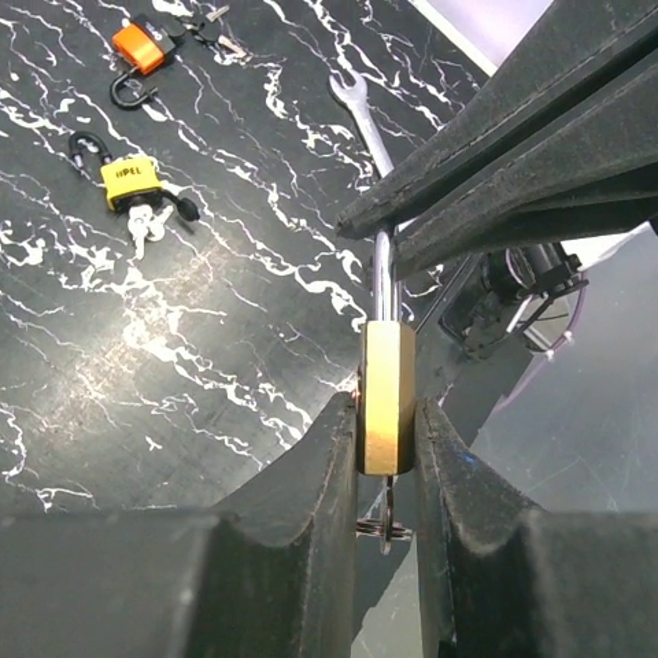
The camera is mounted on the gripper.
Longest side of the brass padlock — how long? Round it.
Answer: 3 cm.
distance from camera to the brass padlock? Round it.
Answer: 12 cm.
